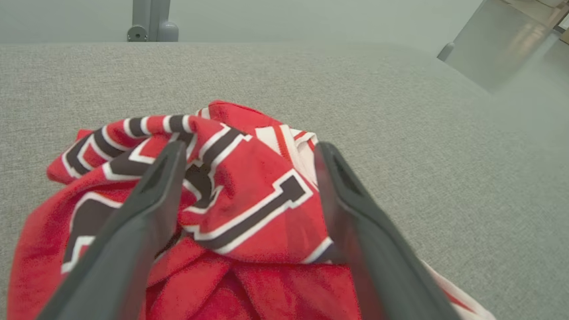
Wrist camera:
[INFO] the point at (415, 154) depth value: 32 cm
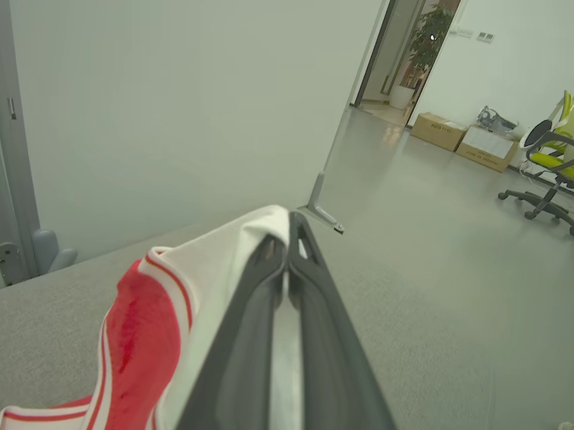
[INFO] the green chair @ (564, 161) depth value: 185 cm
